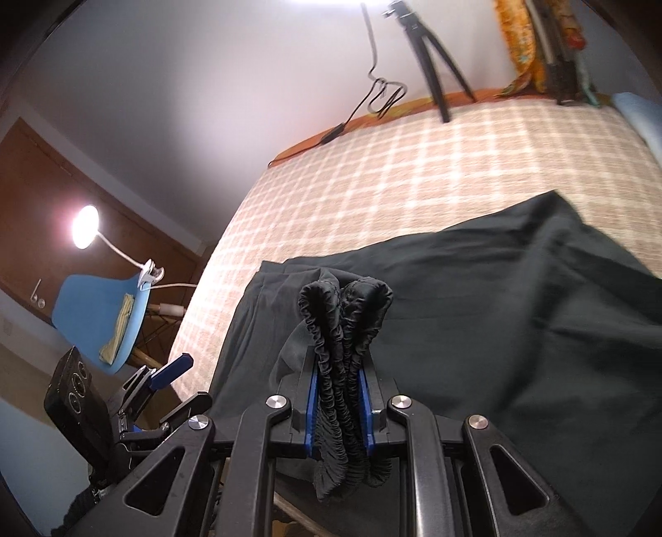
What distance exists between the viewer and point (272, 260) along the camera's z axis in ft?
1.19

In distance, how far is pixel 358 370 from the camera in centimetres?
9.2

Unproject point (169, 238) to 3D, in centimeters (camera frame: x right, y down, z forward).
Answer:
(-107.8, -32.4, 144.8)

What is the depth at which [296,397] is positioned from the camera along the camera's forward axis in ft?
0.25

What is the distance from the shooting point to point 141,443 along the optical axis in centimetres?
12.6

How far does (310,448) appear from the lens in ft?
0.20

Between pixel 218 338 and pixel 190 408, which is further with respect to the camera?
pixel 218 338

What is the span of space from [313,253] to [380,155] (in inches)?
7.10

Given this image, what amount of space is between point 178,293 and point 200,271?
0.696ft

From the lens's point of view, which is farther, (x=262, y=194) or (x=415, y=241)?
(x=262, y=194)

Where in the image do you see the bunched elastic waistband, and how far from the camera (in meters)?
(346, 326), 0.095 meters

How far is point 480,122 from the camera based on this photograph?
25.1 cm

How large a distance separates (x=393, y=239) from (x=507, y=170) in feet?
0.49

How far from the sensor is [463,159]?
0.791 feet

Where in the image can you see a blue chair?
[112,314]

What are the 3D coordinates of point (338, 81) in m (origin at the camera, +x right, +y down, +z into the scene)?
(0.015, -0.405, 0.382)

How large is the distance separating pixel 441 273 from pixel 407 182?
143 millimetres

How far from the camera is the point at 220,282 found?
44.5 centimetres

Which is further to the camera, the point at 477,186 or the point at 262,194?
the point at 262,194
